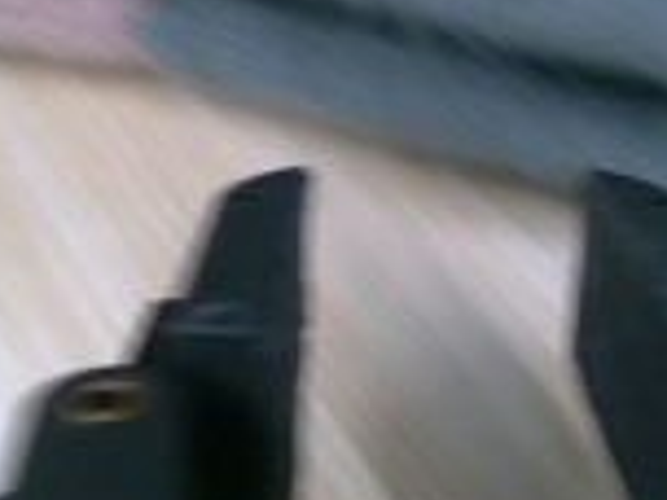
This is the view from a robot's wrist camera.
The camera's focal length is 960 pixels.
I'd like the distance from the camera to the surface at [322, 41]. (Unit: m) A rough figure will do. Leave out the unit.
0.14
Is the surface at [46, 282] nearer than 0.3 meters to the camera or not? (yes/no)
Yes.
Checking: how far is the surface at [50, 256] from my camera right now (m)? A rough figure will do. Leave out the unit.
0.14
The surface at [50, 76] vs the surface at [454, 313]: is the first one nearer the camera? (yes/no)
No.
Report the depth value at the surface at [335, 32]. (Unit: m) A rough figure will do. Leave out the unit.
0.14
